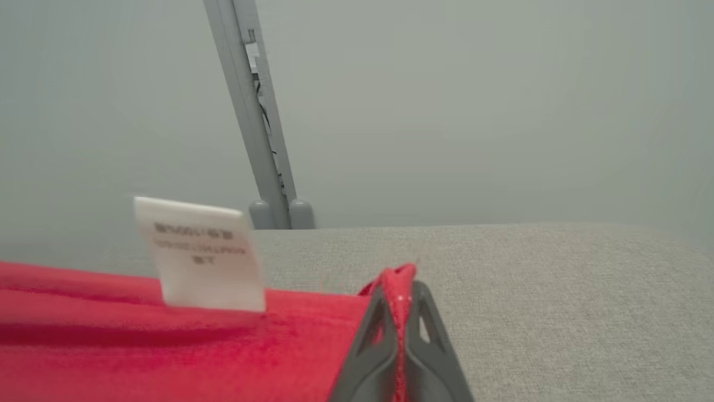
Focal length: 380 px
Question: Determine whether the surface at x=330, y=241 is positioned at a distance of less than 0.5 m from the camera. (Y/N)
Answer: Y.

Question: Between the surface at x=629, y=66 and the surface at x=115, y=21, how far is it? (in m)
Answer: 0.717 m.

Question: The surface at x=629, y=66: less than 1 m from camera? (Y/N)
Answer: Y.

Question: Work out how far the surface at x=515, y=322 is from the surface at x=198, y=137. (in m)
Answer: 0.587 m.

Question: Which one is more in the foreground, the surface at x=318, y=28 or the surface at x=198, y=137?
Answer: The surface at x=318, y=28.

